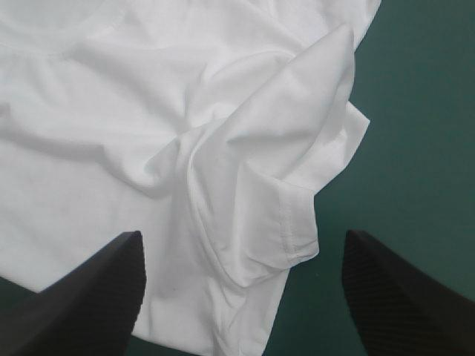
[request] Hey, is the hand aimed at the T-shirt seen at (222,162) to within about 3 cm? True or false?
[reply] True.
[request] how much further forward from the jaw tips to the T-shirt seen at (222,162)
Give it in centimetres.
[reply] The T-shirt seen at (222,162) lies ahead of the gripper tips, along the gripper axis, by 11.2 cm.
